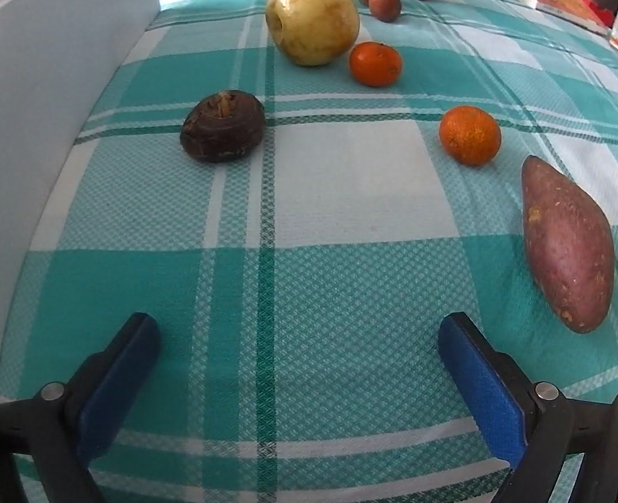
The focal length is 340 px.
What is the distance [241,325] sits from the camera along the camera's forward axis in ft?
0.378

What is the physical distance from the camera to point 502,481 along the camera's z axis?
0.271ft

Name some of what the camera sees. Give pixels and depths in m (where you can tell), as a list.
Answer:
- teal checked cloth (301, 197): 0.146 m
- sweet potato (564, 243): 0.098 m
- dark water chestnut (223, 125)
- big yellow pear (313, 19): 0.168 m
- small brown fruit (385, 4): 0.247 m

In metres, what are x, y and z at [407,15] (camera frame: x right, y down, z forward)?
(0.100, -0.229, 0.273)

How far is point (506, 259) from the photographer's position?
0.423ft

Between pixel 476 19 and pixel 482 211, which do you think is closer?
pixel 482 211

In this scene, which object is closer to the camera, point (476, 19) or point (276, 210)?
point (276, 210)

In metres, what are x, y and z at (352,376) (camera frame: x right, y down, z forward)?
(0.014, 0.040, 0.106)

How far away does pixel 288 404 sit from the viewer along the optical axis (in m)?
0.101

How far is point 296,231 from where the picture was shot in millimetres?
136

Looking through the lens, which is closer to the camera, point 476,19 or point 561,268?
point 561,268

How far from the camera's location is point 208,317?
11.6 cm

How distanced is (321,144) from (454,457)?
5.75 inches

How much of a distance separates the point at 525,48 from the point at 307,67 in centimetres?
24.9

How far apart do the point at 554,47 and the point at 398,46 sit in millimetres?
242

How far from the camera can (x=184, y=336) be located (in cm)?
11.2

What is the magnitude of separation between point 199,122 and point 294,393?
4.74 inches

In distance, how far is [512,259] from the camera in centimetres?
12.9
